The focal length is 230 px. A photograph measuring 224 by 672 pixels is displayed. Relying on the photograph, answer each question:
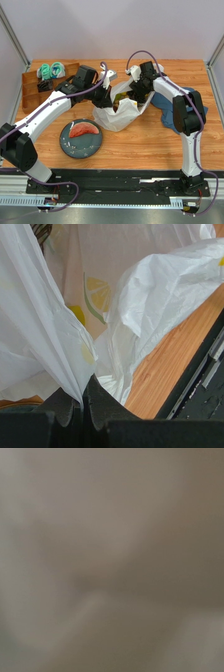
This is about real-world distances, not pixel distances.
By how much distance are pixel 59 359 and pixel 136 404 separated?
314 millimetres

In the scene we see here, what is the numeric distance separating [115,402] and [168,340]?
0.341 m

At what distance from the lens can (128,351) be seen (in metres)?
0.145

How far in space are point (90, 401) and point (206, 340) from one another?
1.344 feet

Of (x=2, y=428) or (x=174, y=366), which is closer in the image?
(x=2, y=428)

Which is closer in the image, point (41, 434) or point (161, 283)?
point (41, 434)

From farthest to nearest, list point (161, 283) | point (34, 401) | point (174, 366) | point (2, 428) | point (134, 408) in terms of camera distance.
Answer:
point (174, 366) > point (134, 408) > point (34, 401) > point (161, 283) > point (2, 428)

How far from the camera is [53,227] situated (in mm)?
308

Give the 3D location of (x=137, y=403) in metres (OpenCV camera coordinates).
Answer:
(0.041, 0.113, 0.389)

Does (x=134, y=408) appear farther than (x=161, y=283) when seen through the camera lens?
Yes

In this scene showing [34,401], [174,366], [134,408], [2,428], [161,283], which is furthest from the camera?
[174,366]

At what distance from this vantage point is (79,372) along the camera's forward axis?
10.9 cm

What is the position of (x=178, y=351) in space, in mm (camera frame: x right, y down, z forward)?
(116, 27, 424)

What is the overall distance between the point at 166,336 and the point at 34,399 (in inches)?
9.57

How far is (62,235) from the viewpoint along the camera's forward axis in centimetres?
30.6

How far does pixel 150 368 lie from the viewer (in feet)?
1.308

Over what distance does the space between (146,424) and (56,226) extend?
1.076 ft

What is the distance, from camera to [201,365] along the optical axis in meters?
0.448

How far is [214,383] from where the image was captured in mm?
455

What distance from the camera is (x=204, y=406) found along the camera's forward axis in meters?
0.444

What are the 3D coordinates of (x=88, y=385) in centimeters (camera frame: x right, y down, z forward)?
(-1.1, 2.3, 10.6)

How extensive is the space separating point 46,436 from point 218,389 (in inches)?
19.06

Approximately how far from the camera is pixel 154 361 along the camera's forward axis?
401 millimetres
